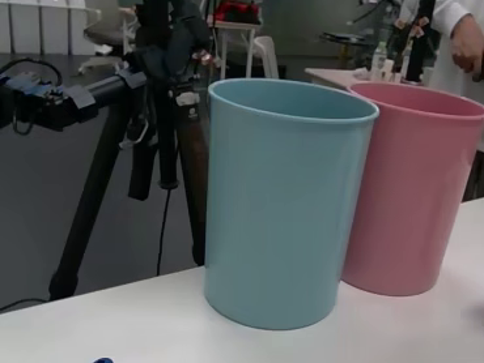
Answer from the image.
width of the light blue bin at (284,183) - 131 mm
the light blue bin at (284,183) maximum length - 247 mm
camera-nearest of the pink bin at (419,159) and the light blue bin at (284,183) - The light blue bin
